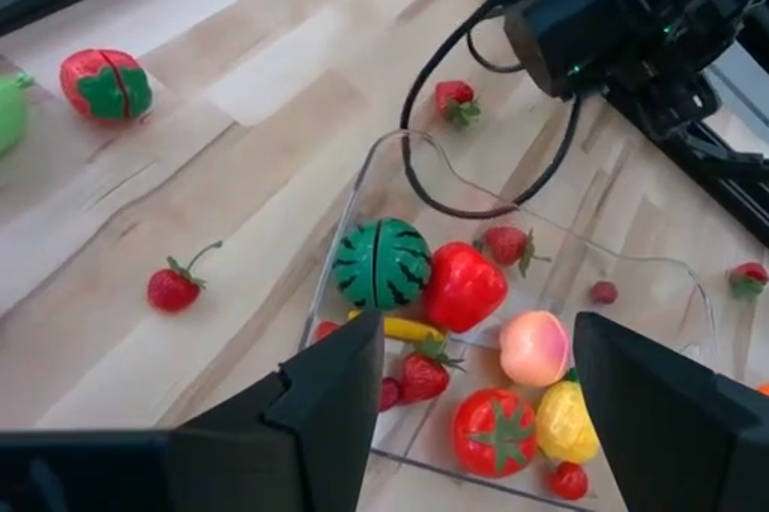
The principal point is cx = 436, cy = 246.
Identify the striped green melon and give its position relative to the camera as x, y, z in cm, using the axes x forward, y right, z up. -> (28.6, -3.3, -1.1)
